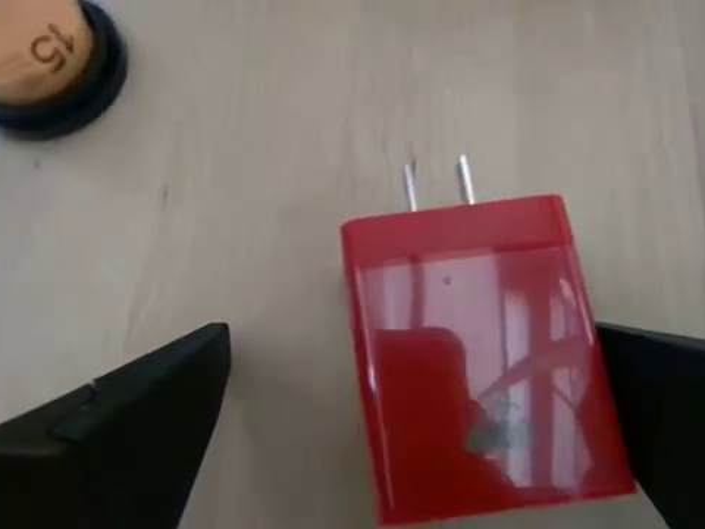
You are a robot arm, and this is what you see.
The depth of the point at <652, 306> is 112 mm.
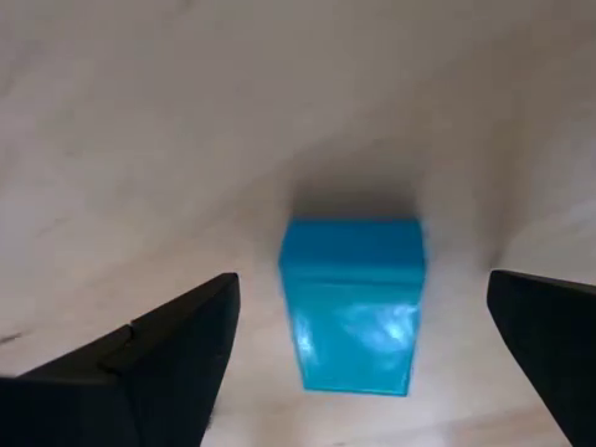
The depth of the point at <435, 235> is 101 mm.
